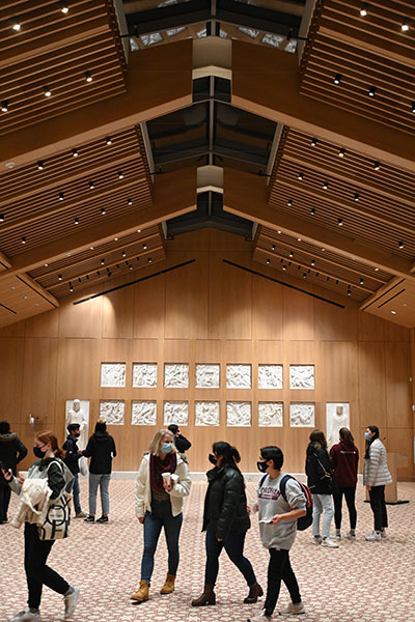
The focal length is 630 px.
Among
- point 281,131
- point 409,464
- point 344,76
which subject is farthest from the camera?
point 409,464

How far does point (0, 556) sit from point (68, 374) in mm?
11997

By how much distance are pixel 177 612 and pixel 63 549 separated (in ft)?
10.3

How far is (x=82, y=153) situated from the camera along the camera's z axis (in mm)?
11359

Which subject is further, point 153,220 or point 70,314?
point 70,314

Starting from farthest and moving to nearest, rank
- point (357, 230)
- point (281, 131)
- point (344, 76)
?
point (357, 230)
point (281, 131)
point (344, 76)

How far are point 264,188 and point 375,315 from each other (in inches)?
252

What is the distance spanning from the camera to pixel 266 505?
509cm

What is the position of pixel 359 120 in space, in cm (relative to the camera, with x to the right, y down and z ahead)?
(240, -301, 998)

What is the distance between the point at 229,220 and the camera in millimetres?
19562

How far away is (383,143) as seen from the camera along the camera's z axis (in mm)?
9828

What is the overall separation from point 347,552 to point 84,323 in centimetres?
1316

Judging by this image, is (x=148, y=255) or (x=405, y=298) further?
(x=148, y=255)

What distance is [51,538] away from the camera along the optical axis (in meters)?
4.75

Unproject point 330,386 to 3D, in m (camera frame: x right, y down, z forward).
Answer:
(3.76, 2.30, 19.27)

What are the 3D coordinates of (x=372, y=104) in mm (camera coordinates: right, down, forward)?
(2486, -3110, 9477)

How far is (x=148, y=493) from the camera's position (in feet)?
18.8

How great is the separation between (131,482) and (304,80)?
12205 mm

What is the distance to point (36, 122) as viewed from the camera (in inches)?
392

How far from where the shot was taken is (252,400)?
19.2 metres

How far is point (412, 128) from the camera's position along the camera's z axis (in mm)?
9578

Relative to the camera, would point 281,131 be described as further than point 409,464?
No

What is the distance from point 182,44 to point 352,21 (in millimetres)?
3477
